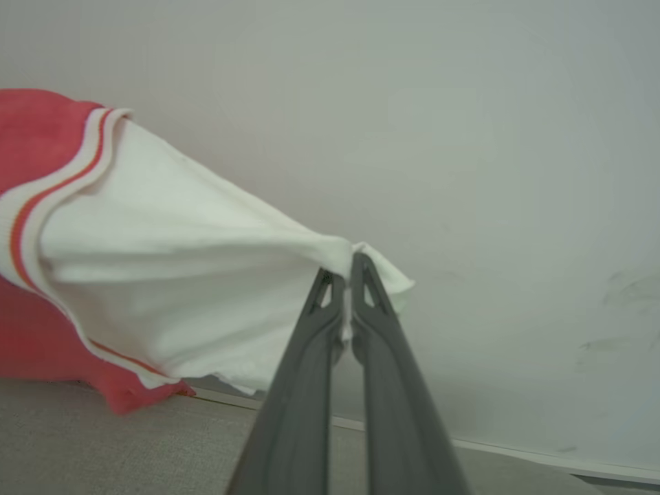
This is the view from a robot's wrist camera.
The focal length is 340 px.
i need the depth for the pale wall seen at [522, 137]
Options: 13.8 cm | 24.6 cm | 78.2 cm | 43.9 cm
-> 24.6 cm
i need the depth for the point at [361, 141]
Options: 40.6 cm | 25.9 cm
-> 25.9 cm
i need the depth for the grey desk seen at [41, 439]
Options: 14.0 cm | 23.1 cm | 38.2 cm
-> 23.1 cm
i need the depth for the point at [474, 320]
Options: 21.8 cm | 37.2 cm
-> 37.2 cm
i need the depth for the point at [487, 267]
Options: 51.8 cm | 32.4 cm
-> 32.4 cm
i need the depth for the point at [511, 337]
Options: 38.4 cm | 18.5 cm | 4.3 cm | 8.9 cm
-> 38.4 cm
